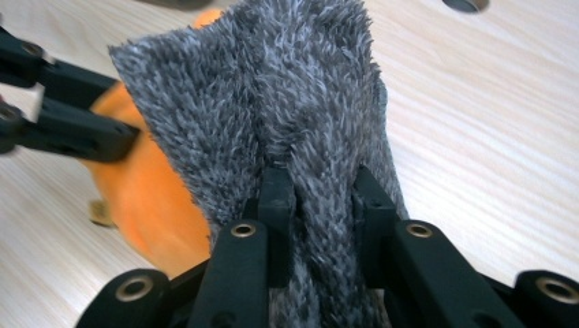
Ranking the surface at (441, 15) and the surface at (253, 224) by distance from the camera, which comes out farther? Tell me briefly. -> The surface at (441, 15) is farther.
What's the distance from my viewpoint to the surface at (454, 185)? Tell me briefly. -> 21.3 cm or so.
Camera distance of the surface at (15, 137)? Tell me briefly. -> About 11.0 cm from the camera.
Given the surface at (213, 151) and the surface at (161, 190), return the one farther from the camera. Tell me briefly. -> The surface at (161, 190), I'd say.
From this vantage point, how far off is the surface at (538, 261)? Tell me briefly. -> Its depth is about 19.2 cm.
